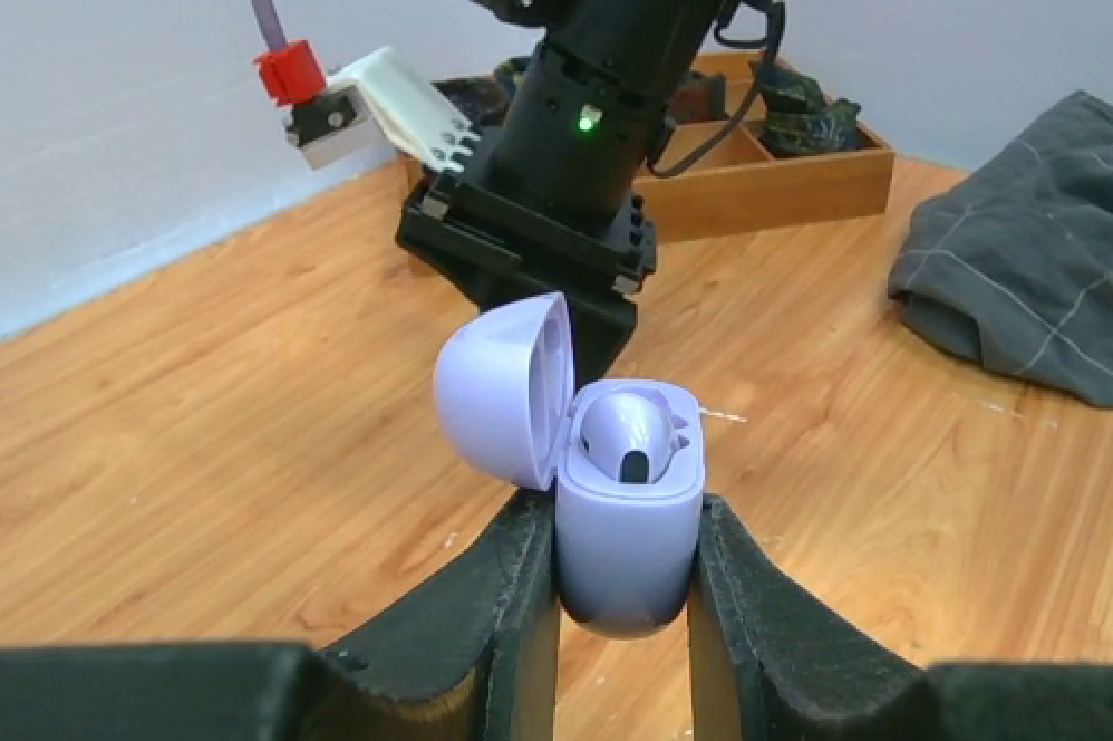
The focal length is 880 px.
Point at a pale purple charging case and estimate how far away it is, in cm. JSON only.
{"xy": [514, 411], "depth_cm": 11.2}
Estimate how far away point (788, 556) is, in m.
0.38
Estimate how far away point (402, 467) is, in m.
0.44
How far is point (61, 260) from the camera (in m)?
0.58
